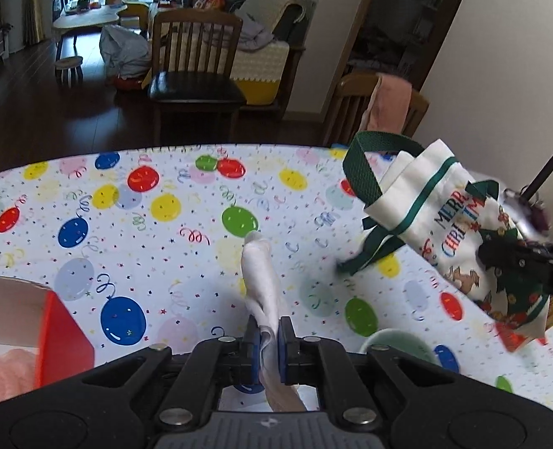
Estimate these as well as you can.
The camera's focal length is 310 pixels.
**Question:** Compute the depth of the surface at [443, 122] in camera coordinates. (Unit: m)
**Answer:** 0.98 meters, roughly.

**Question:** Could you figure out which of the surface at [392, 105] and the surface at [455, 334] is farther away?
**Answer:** The surface at [392, 105] is further.

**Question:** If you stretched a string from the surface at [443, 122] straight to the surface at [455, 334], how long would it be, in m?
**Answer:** Straight line: 0.91 meters.

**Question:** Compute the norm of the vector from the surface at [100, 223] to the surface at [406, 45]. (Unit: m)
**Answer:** Roughly 3.34 meters in a straight line.

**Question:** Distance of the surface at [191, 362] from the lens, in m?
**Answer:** 0.08 meters or so.

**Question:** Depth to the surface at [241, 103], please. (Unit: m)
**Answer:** It's 1.28 meters away.

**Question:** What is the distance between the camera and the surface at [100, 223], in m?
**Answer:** About 0.32 meters from the camera.

